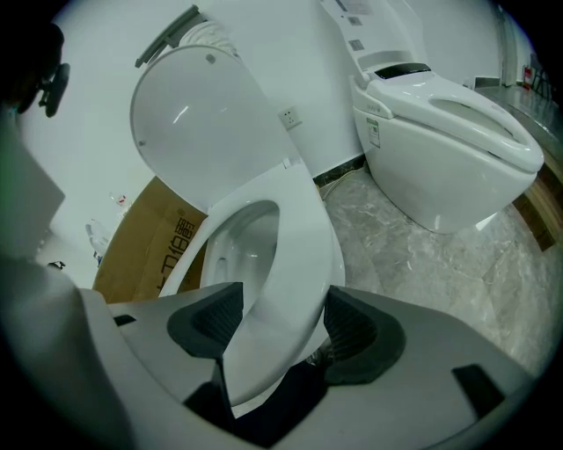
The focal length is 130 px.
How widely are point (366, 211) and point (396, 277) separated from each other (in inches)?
12.82

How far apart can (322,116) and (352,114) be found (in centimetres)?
15.5

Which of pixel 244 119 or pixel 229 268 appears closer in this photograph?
pixel 244 119

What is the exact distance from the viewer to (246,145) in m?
0.278

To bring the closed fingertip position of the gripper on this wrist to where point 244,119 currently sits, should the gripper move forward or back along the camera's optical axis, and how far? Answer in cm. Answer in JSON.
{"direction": "forward", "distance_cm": 13.0}

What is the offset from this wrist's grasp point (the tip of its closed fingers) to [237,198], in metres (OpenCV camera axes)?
(-0.116, -0.112, 0.232)

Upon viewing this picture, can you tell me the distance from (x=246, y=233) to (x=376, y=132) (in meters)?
0.546

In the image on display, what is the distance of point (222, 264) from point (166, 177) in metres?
0.301

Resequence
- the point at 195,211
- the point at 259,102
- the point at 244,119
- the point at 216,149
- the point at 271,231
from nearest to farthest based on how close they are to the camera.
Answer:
the point at 259,102 < the point at 244,119 < the point at 216,149 < the point at 271,231 < the point at 195,211

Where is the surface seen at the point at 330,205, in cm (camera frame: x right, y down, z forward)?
(26.0, -8.4, 71.0)

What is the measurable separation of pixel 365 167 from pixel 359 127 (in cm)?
33.4

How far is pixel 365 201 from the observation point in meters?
0.612

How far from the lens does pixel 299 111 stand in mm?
474

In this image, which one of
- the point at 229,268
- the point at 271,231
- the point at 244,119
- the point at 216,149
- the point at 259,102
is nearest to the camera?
the point at 259,102

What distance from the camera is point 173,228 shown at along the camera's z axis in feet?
1.455

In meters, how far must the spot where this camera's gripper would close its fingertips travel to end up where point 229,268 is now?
0.313

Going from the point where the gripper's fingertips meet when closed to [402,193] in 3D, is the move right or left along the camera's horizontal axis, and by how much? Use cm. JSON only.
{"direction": "right", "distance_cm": 47.0}

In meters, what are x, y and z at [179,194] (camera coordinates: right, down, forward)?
(-0.318, -0.079, 0.346)

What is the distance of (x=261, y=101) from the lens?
0.212 metres

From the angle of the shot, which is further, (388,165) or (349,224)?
(349,224)

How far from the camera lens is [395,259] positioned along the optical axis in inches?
16.58

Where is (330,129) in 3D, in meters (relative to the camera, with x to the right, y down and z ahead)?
(0.225, -0.436, 0.547)

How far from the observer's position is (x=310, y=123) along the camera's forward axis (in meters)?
0.519

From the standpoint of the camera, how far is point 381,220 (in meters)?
0.526

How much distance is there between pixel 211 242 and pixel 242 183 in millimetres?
191

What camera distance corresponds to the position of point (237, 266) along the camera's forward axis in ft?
1.253

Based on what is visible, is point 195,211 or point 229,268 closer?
point 229,268
